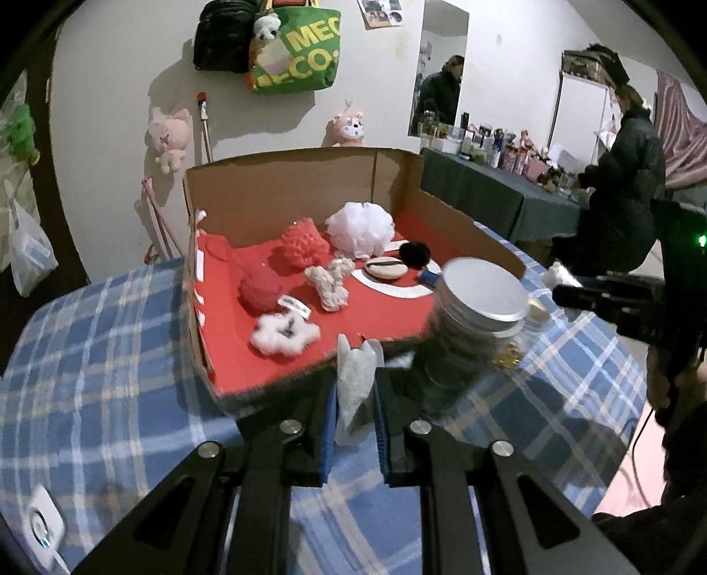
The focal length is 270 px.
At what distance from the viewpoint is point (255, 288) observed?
265 mm

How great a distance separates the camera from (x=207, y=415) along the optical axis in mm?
189

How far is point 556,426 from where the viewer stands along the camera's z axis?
197 millimetres

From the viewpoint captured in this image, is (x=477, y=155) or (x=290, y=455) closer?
(x=290, y=455)

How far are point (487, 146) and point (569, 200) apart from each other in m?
0.536

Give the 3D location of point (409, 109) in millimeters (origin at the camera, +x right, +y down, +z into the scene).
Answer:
(270, -960, 1041)

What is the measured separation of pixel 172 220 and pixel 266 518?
4.277ft

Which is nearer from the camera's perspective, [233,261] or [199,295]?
[199,295]

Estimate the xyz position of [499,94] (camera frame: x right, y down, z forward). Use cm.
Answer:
(87.4, -127.3, 106.9)

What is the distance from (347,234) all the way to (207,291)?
0.629ft

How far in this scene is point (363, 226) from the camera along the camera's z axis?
1.141ft

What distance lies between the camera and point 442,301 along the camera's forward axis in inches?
5.86

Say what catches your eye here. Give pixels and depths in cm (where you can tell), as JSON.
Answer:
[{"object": "white mesh puff", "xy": [360, 228]}, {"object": "smaller jar", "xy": [517, 341]}, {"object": "rope knot", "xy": [329, 283]}, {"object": "cardboard box", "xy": [283, 190], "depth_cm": 35.0}, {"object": "crumpled white tissue", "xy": [354, 385], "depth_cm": 10.7}]

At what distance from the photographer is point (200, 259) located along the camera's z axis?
0.922ft

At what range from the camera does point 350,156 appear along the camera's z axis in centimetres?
36.1

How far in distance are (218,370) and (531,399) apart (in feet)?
0.966

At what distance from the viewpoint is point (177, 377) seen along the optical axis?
8.26 inches

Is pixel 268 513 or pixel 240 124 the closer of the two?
pixel 268 513
